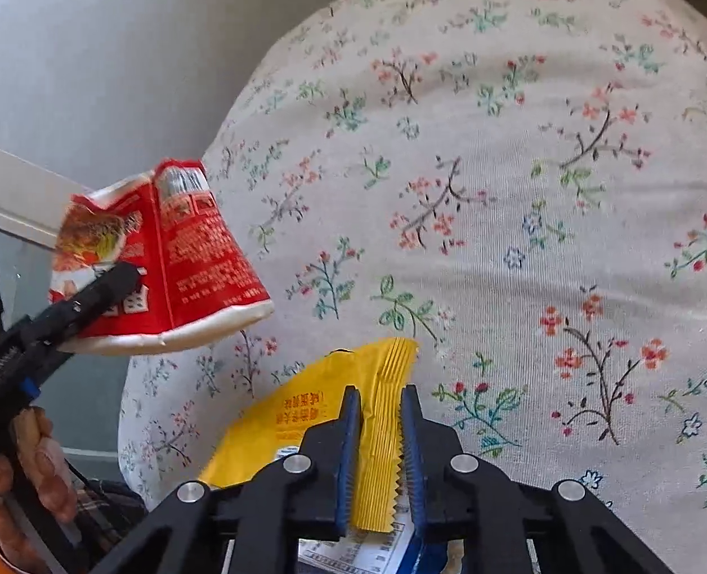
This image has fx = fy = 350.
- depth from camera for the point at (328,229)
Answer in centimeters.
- 20.7 cm
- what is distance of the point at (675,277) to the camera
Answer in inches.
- 3.5 in
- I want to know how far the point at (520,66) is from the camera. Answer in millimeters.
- 155 mm
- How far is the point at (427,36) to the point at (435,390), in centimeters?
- 23.9 cm
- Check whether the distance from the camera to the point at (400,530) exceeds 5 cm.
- yes
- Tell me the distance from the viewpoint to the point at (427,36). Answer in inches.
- 8.0 in
